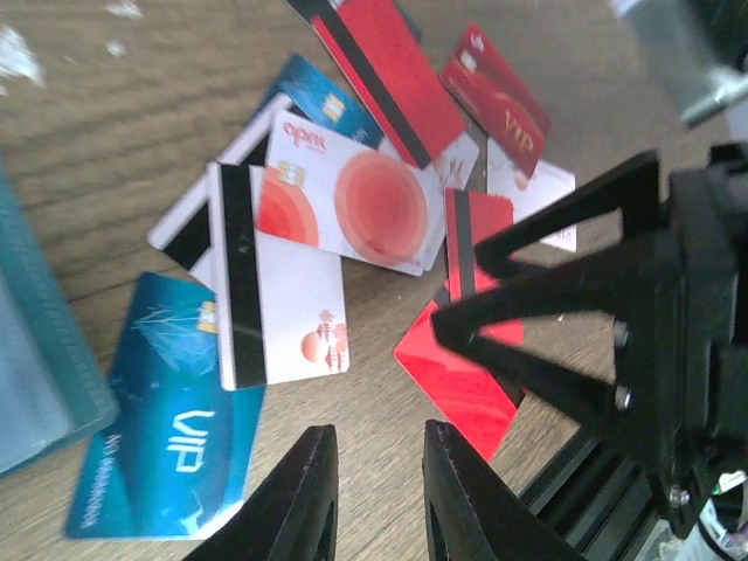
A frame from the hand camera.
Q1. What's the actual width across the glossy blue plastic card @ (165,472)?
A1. I'd put it at 4.7 centimetres.

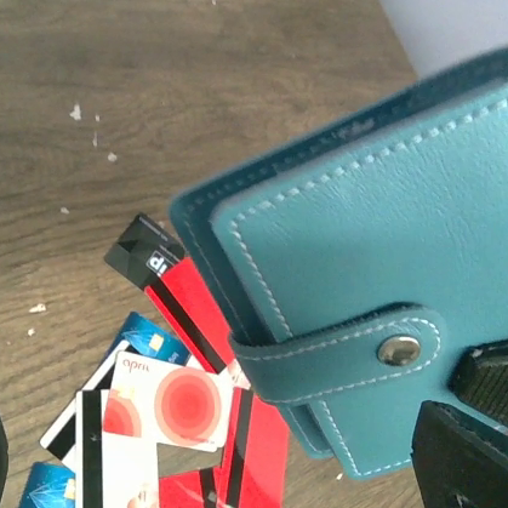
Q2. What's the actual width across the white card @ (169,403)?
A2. I'd put it at 5.3 centimetres.

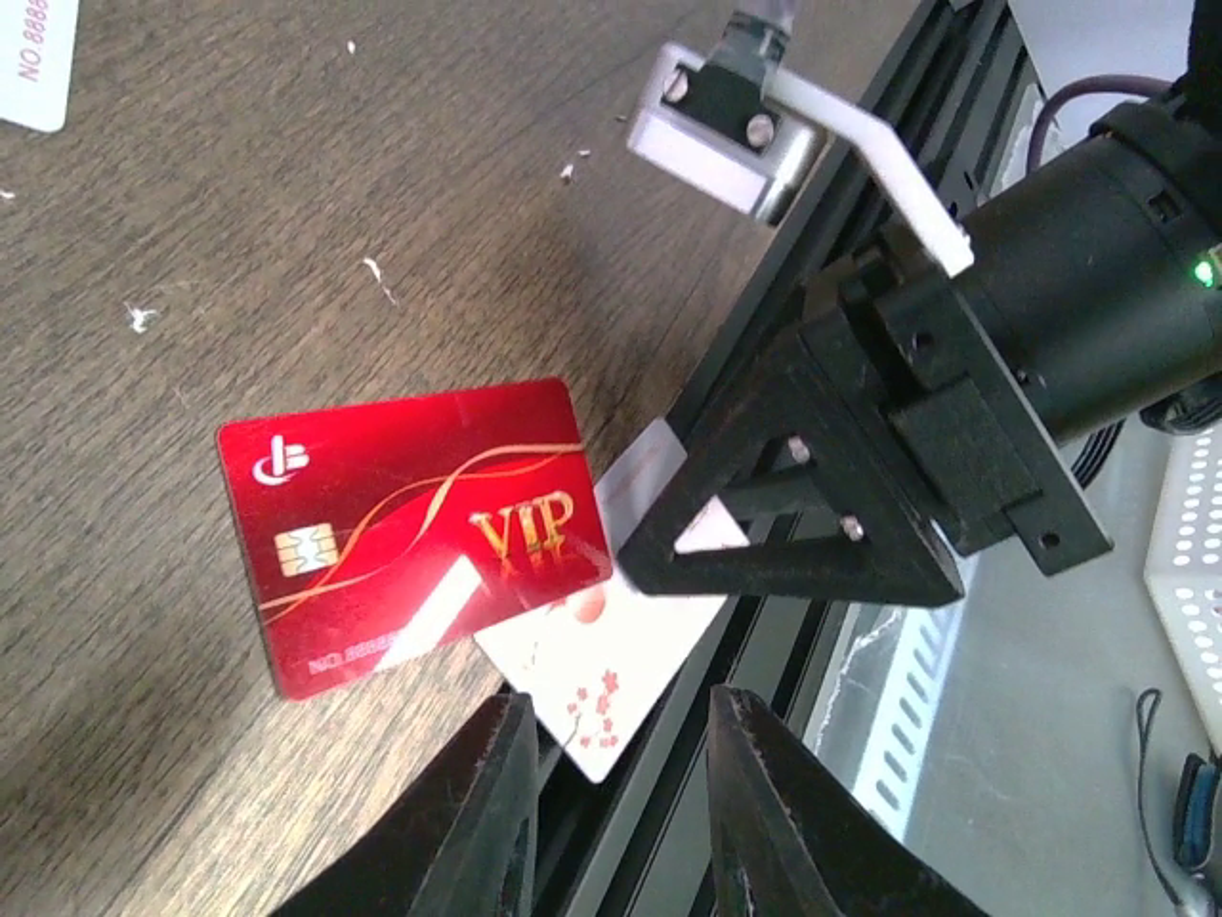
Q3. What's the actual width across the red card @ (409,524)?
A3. I'd put it at 5.3 centimetres.

